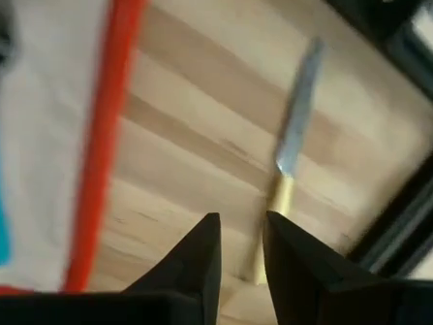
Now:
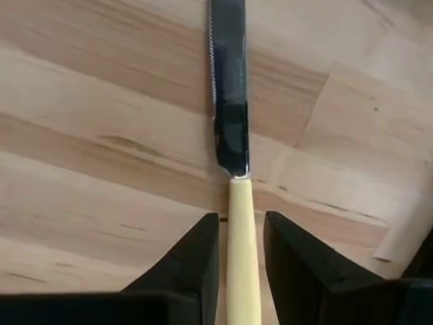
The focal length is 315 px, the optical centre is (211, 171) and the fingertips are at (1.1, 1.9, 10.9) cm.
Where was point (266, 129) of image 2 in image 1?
[307, 152]
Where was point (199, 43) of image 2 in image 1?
[284, 98]
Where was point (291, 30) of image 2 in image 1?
[331, 102]
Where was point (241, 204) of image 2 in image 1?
[284, 191]
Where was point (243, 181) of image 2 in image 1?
[288, 178]
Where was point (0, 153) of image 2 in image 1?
[160, 139]
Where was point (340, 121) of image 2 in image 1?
[341, 154]
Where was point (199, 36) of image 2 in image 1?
[285, 95]
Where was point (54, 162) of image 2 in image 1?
[190, 150]
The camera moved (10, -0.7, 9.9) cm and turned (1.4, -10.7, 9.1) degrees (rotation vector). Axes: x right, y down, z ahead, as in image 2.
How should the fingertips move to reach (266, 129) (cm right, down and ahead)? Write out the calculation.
In image 1: (307, 152)
Lens distortion: small
Without the rotation = (307, 152) rotated by (-1.4, 10.7, -9.1) degrees = (371, 138)
Shift in x = 371 - 266 = 105 px
Pixels from centre = 371 - 211 = 160 px
Depth = (focal length * move right - pixels from centre * move ahead) / shift = (315 * 10 - 160 * 9.9) / 105 = (3150 - 1584) / 105 = 1566 / 105 = 14.9 cm
Right of the camera = (x - centre x) * depth / focal length = (266 - 211) * 14.9 / 315 = 2.6 cm
Down from the camera = (y - centre y) * depth / focal length = (129 - 171) * 14.9 / 315 = -2.0 cm
Offset = (right, down, depth) - fingertips = (2.6, -2.0, 14.9) - (1.1, 1.9, 10.9) = (1.5, -3.9, 4.0) cm
Between the fingers? no
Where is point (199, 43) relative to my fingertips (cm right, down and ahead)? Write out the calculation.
In image 1: (284, 98)
Lens distortion: small
Without the rotation = (284, 98) rotated by (-1.4, 10.7, -9.1) degrees = (336, 86)
Shift in x = 336 - 199 = 137 px
Pixels from centre = 336 - 211 = 125 px
Depth = (focal length * move right - pixels from centre * move ahead) / shift = (315 * 10 - 125 * 9.9) / 137 = (3150 - 1237.5) / 137 = 1912.5 / 137 = 14.0 cm
Right of the camera = (x - centre x) * depth / focal length = (199 - 211) * 14.0 / 315 = -0.5 cm
Down from the camera = (y - centre y) * depth / focal length = (43 - 171) * 14.0 / 315 = -5.7 cm
Offset = (right, down, depth) - fingertips = (-0.5, -5.7, 14.0) - (1.1, 1.9, 10.9) = (-1.6, -7.6, 3.1) cm
Between the fingers? no
